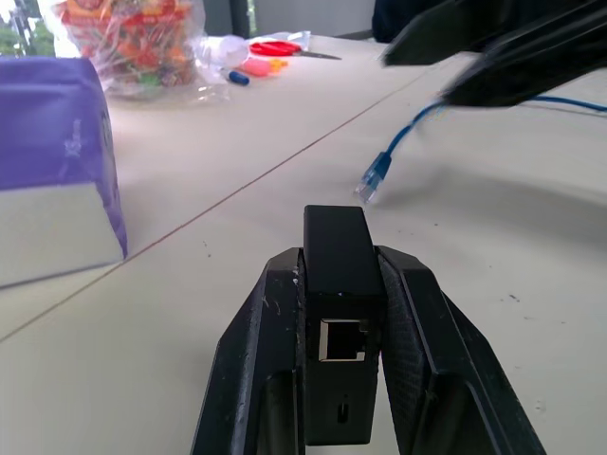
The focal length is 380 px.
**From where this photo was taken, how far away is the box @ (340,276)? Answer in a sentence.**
I'd say 8.0 cm.

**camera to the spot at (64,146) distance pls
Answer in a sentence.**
I'd estimate 14.0 cm.

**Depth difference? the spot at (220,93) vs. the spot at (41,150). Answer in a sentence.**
It's 23.2 cm deeper.

